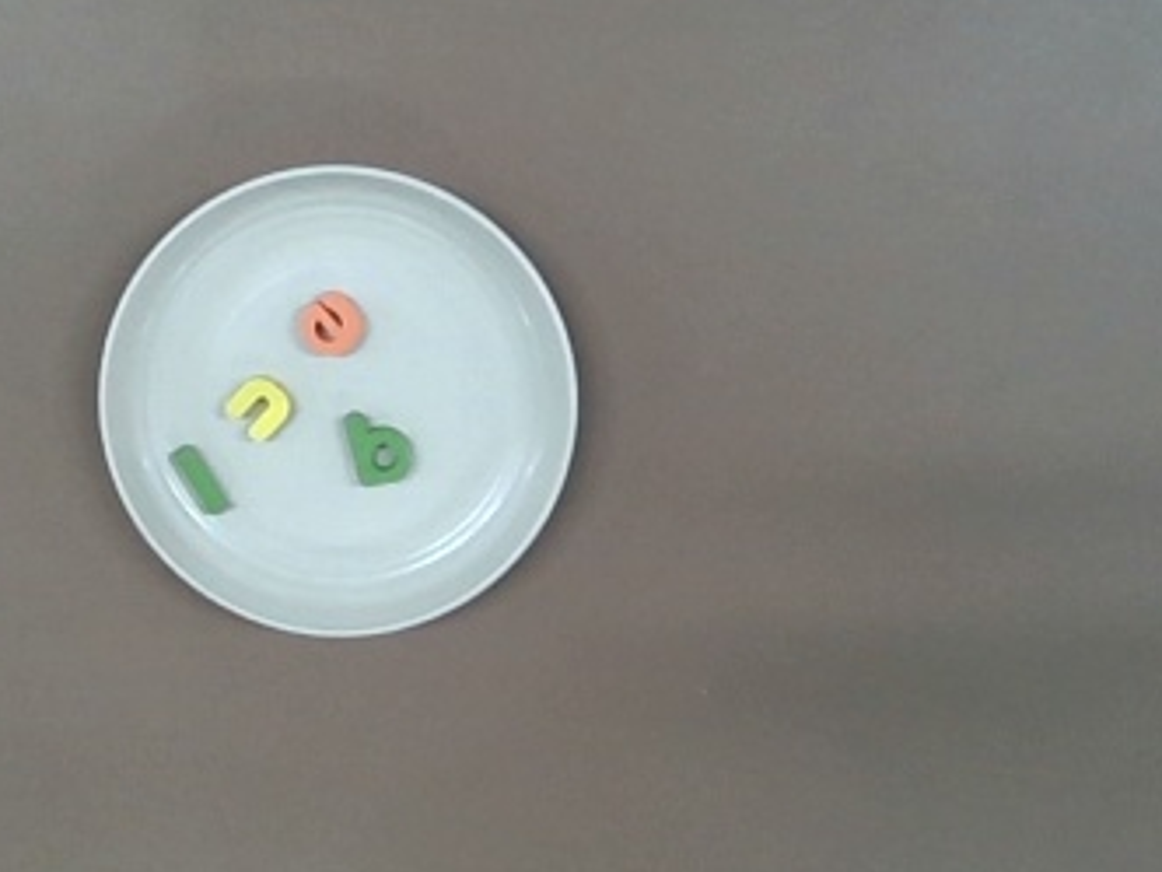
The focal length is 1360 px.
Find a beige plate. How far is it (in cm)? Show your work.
Location: (467, 523)
Edges: (99, 400), (579, 400)
Apparent size = 579 - 99 = 480 px
Actual size ≈ 19.9 cm
Distance = focal length * actual size / apparent size = 1360 * 19.9 / 480 = 56.4 cm
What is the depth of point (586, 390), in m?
0.58
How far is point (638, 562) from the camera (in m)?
0.60
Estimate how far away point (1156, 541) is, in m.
0.59
